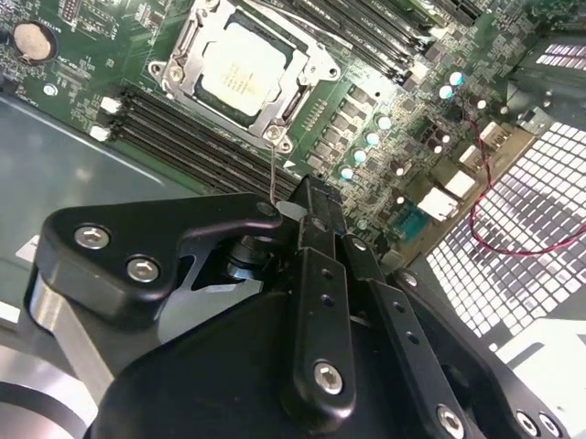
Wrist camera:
Of the cpu at 240,75 and pixel 379,419, the shallower in depth is pixel 379,419.
From the lens, pixel 435,298 is about 11.8 cm away.
Comparing pixel 137,290 and pixel 212,142, the more distant object is pixel 212,142.
The distance between the lens and pixel 482,249 is 20.8 cm.
